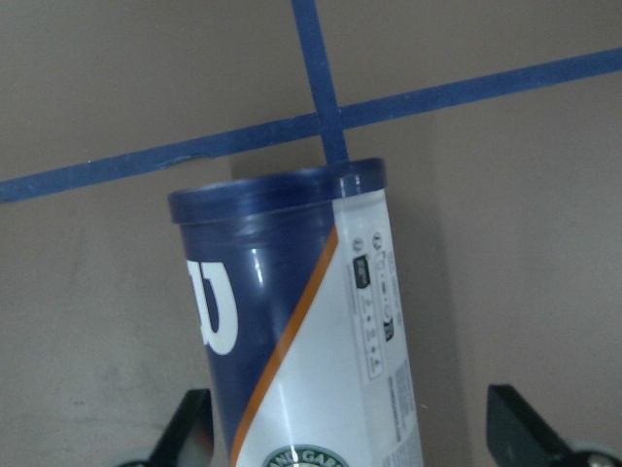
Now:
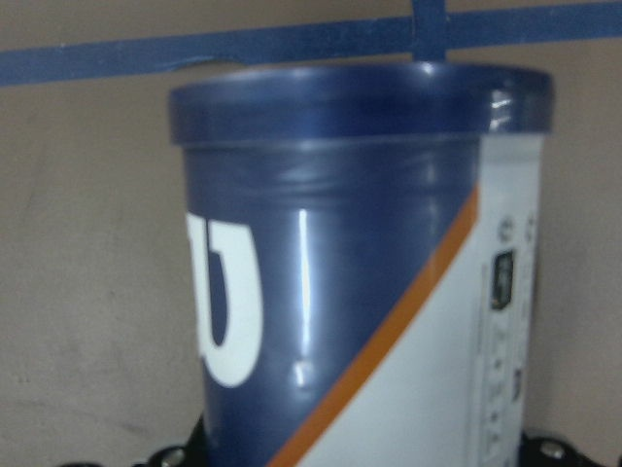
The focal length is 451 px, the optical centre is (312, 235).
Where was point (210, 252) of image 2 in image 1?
[203, 279]
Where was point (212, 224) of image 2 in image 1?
[202, 264]
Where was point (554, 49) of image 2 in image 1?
[413, 119]
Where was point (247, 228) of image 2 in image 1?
[221, 263]
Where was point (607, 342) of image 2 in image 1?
[494, 311]
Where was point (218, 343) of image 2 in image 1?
[214, 331]
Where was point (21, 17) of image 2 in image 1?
[60, 147]
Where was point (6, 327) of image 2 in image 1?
[63, 363]
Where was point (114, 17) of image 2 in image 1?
[122, 139]
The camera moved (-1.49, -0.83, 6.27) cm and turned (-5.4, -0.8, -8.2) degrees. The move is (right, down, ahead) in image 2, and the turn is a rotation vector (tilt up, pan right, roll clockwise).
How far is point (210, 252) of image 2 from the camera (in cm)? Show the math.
Same point in image 1: (203, 279)
Lens distortion: small
With the camera's turn undone = (203, 279) rotated by (5.4, 0.8, 8.2) degrees = (208, 221)
Shift in y = 221 - 252 = -31 px
Pixels from centre = 221 - 235 = -14 px
Depth = (focal length · move down - pixels from centre · move ahead) / shift = (451 · (-0.83) - (-14) · 6.27) / (-31) = (-374.33 - (-87.78)) / (-31) = -286.55 / (-31) = 9.2 cm
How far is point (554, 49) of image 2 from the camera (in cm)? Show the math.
Same point in image 1: (413, 119)
Lens distortion: small
With the camera's turn undone = (413, 119) rotated by (5.4, 0.8, 8.2) degrees = (442, 89)
Shift in x = 442 - 554 = -112 px
Pixels from centre = 442 - 312 = 130 px
Depth = (focal length · move right - pixels from centre · move ahead) / shift = (451 · (-1.49) - 130 · 6.27) / (-112) = (-671.99 - 815.1) / (-112) = -1487.09 / (-112) = 13.3 cm
